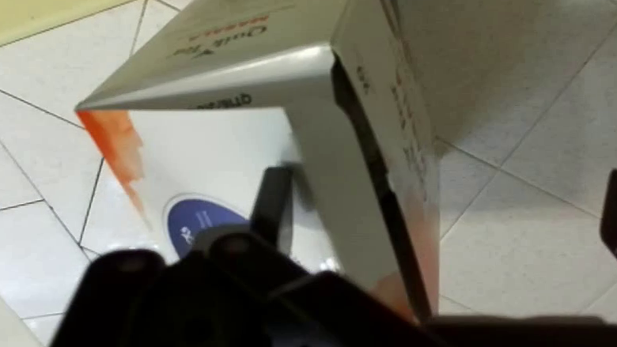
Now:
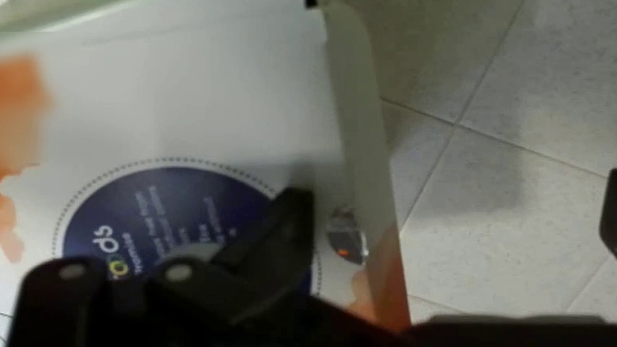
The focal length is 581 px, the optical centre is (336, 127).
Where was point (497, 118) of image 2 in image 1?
[533, 168]
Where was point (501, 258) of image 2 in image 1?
[519, 276]
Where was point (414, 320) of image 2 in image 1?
[435, 313]
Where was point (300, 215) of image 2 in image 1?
moved
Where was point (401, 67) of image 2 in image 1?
[460, 118]
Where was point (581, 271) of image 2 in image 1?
[585, 296]
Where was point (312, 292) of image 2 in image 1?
on the gripper
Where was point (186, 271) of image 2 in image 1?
on the gripper
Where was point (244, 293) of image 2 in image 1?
on the gripper
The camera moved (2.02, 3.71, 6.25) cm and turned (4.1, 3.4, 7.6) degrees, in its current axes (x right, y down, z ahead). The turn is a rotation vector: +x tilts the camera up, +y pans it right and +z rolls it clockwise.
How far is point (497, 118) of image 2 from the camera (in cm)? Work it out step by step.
Same point in image 1: (533, 168)
Lens distortion: small
Corrected for the turn = (533, 168) rotated by (-4.1, -3.4, -7.6) degrees = (503, 185)
Shift in y = 185 - 118 = 67 px
Pixels from centre = 185 - 127 = 58 px
Depth = (focal length * move down - pixels from centre * move ahead) / shift = (581 * 3.71 - 58 * 6.25) / 67 = (2155.51 - 362.5) / 67 = 1793.01 / 67 = 26.8 cm
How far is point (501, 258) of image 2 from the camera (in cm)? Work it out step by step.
Same point in image 1: (519, 276)
Lens distortion: small
Corrected for the turn = (519, 276) rotated by (-4.1, -3.4, -7.6) degrees = (506, 294)
Shift in y = 294 - 258 = 36 px
Pixels from centre = 294 - 127 = 167 px
Depth = (focal length * move down - pixels from centre * move ahead) / shift = (581 * 3.71 - 167 * 6.25) / 36 = (2155.51 - 1043.75) / 36 = 1111.76 / 36 = 30.9 cm
